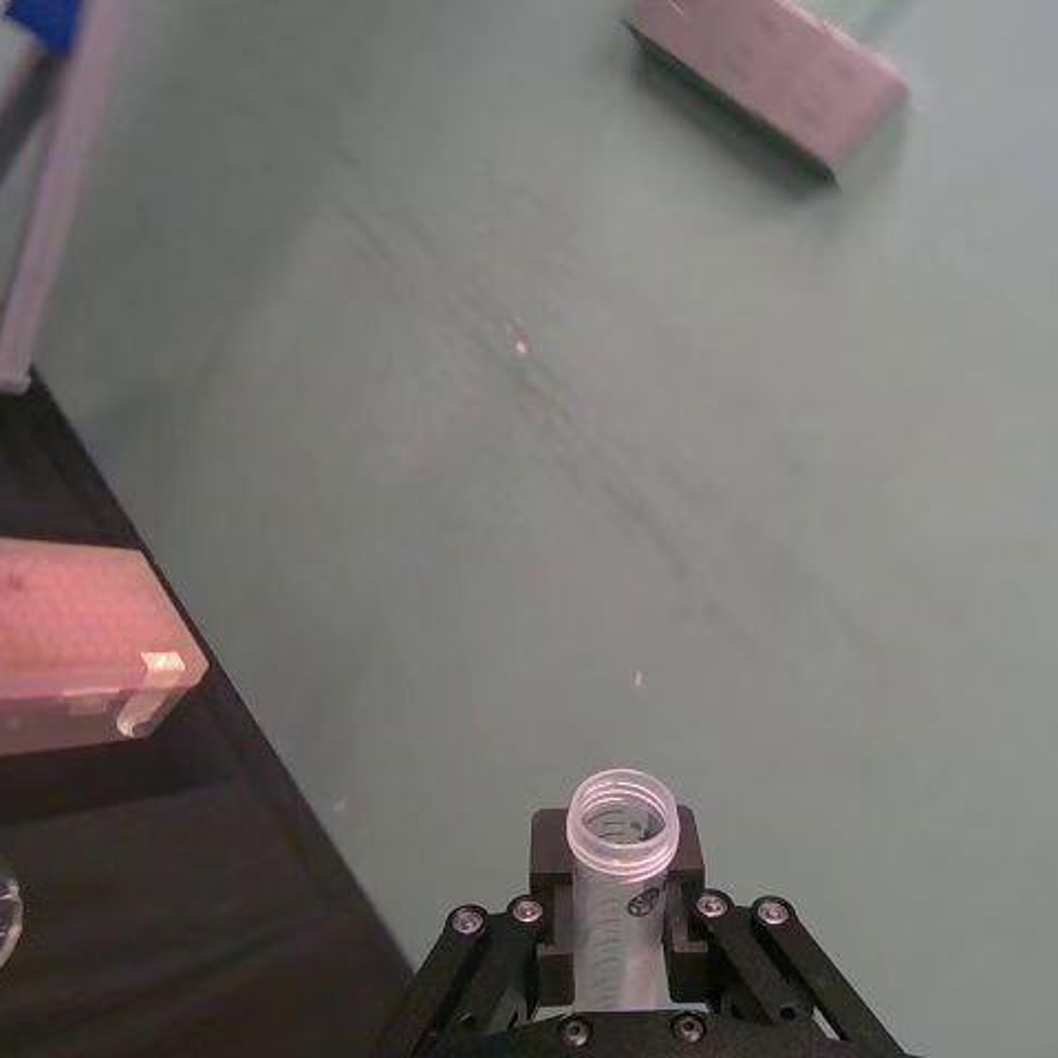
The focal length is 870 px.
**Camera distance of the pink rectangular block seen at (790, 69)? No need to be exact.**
72cm

